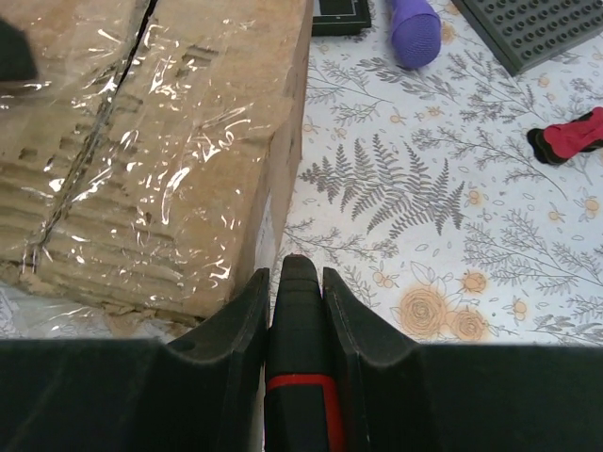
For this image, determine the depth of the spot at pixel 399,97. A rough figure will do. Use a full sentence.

The distance from the camera to the spot at pixel 399,97 comes out to 15 in.

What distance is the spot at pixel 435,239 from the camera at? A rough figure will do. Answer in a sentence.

The distance from the camera to the spot at pixel 435,239 is 13 in.

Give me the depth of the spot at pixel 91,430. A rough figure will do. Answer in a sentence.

In camera coordinates, the spot at pixel 91,430 has a depth of 1 in.

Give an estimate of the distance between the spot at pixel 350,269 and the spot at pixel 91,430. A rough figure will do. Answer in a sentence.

Taking depth into account, the spot at pixel 350,269 and the spot at pixel 91,430 are 12 in apart.

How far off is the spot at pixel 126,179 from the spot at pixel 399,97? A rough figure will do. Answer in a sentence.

A string stretched from the spot at pixel 399,97 to the spot at pixel 126,179 would measure 13 in.

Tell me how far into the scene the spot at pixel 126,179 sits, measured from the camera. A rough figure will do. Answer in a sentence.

The spot at pixel 126,179 lies at roughly 5 in from the camera.

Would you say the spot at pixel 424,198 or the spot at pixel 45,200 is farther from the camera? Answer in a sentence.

Checking the spot at pixel 424,198 against the spot at pixel 45,200, the farther from the camera turns out to be the spot at pixel 424,198.

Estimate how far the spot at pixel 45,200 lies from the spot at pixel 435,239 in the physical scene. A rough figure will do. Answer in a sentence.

Going straight from the spot at pixel 435,239 to the spot at pixel 45,200 covers 12 in.

